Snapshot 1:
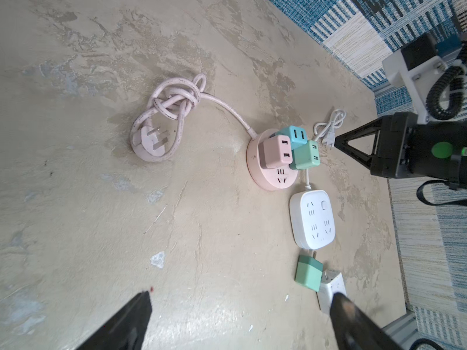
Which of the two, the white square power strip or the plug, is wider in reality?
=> The white square power strip
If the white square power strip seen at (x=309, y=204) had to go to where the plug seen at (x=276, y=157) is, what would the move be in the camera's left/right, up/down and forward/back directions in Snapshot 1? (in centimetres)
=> 7.7 cm left, 7.8 cm up, 8.7 cm back
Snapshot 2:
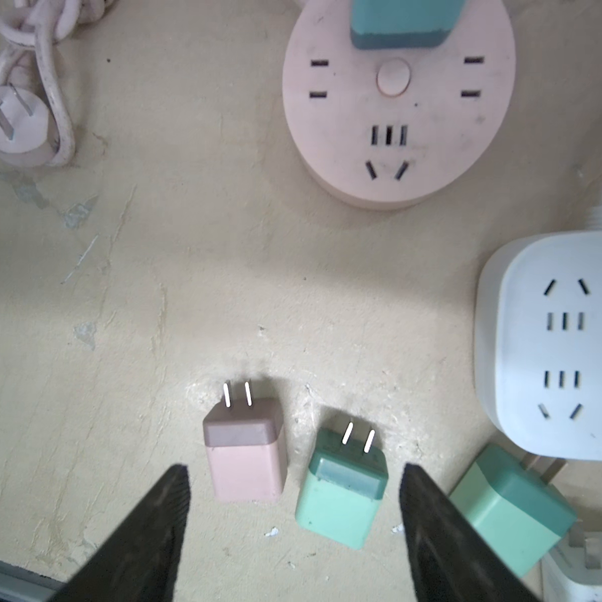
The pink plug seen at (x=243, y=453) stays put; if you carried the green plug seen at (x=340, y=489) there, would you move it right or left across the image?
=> Left
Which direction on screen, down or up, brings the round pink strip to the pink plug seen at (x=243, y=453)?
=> Down
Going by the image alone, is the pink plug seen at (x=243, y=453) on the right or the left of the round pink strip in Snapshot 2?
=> Left
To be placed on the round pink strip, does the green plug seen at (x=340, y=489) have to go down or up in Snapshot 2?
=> Up
